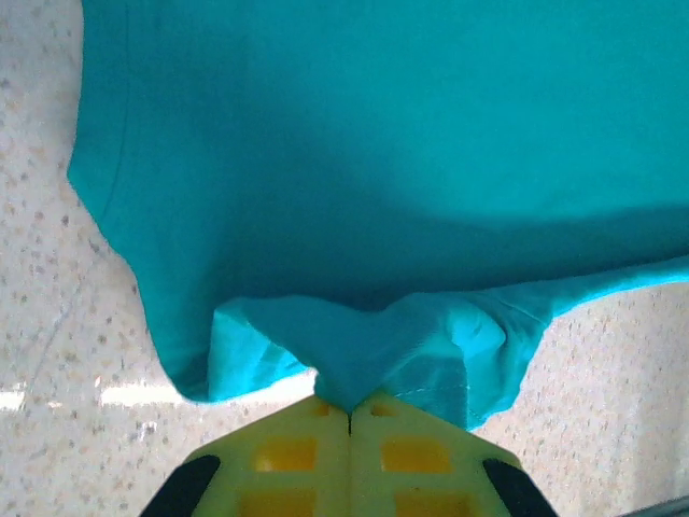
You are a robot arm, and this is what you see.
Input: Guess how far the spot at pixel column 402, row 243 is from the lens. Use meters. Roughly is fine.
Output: About 0.23 meters.
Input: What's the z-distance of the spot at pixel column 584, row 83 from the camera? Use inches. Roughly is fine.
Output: About 10 inches.
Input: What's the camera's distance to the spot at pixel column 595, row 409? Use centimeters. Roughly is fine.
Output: About 35 centimeters.
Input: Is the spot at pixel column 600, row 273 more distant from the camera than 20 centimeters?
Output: Yes.
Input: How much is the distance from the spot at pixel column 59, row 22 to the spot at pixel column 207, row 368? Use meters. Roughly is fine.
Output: About 0.15 meters.
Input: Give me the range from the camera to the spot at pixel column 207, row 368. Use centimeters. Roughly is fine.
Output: About 20 centimeters.
